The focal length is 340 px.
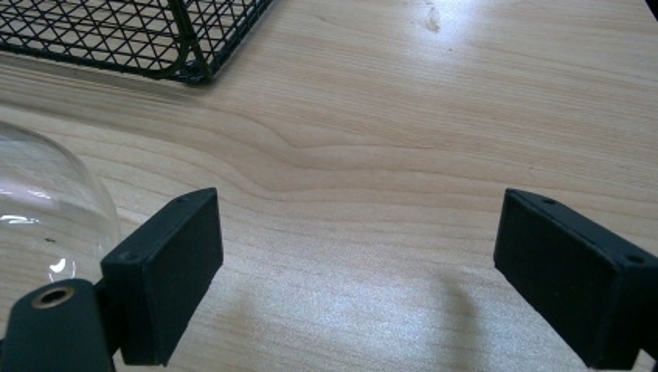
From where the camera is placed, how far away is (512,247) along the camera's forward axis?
3.44 inches

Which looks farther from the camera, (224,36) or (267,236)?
(224,36)

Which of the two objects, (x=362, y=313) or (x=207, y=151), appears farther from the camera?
(x=207, y=151)

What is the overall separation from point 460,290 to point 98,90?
0.193 metres

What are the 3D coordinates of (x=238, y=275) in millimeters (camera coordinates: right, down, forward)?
(-31, 31, 115)

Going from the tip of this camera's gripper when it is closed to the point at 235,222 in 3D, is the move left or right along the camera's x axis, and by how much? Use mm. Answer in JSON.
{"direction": "left", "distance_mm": 44}

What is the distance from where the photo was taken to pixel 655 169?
0.477ft

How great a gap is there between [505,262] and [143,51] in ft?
0.668

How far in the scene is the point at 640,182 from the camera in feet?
0.463

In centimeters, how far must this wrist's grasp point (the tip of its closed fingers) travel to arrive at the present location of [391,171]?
3.8

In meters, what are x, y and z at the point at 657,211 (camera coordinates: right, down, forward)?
(0.130, 0.010, 0.132)

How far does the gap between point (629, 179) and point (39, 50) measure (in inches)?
11.60

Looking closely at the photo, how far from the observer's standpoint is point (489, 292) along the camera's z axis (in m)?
0.112

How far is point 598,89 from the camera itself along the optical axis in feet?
0.581

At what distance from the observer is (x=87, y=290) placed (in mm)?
57

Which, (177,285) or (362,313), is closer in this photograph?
(177,285)

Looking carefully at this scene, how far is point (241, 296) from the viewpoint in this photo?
0.110m

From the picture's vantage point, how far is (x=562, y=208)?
7.9cm

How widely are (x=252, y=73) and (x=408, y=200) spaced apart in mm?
109

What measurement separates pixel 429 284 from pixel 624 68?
18.1 cm

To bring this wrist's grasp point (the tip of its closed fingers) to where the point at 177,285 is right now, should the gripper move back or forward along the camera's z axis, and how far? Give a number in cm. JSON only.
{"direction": "back", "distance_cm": 4.4}

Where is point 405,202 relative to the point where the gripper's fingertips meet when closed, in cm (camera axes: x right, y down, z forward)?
(2.2, 0.0, 2.1)

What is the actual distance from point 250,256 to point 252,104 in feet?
0.267

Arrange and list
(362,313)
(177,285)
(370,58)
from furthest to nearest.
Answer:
(370,58) > (362,313) > (177,285)

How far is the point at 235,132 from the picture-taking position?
0.508ft

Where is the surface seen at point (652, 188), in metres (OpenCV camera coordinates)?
(0.135, 0.001, 0.139)

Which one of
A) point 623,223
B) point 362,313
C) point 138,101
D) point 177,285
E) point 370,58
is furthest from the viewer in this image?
point 370,58
